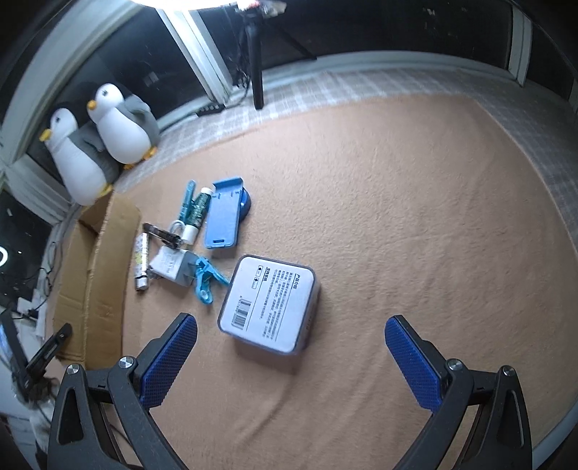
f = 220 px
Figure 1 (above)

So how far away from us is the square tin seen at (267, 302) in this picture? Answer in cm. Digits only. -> 16.7
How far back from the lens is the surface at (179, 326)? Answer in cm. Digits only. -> 9.4
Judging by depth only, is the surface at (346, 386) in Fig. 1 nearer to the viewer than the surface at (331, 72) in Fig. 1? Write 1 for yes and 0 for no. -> 1
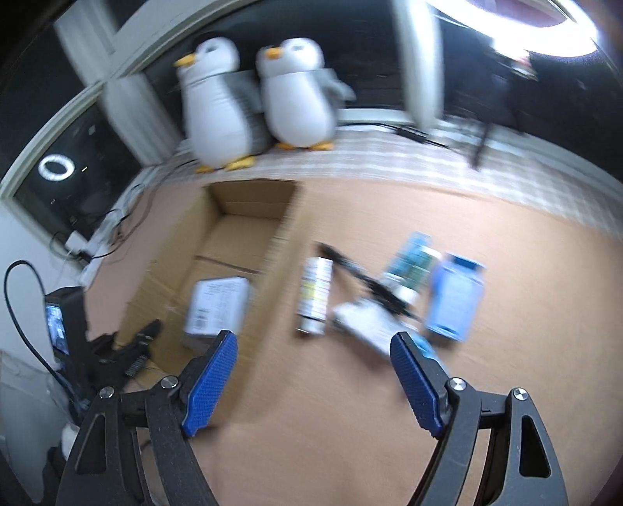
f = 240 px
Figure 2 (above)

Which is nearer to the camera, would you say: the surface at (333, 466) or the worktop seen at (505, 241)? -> surface at (333, 466)
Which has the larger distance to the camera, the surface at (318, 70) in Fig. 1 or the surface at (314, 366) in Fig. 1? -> surface at (318, 70) in Fig. 1
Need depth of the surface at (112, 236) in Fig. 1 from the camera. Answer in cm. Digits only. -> 22.9
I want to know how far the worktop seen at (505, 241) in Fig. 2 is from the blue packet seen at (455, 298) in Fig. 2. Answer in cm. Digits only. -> 12.0
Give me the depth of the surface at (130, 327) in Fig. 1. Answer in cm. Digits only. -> 22.1
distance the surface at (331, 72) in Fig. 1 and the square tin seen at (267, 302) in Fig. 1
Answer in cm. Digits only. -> 45.0
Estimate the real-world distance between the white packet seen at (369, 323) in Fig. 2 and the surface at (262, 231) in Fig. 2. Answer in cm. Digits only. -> 18.6
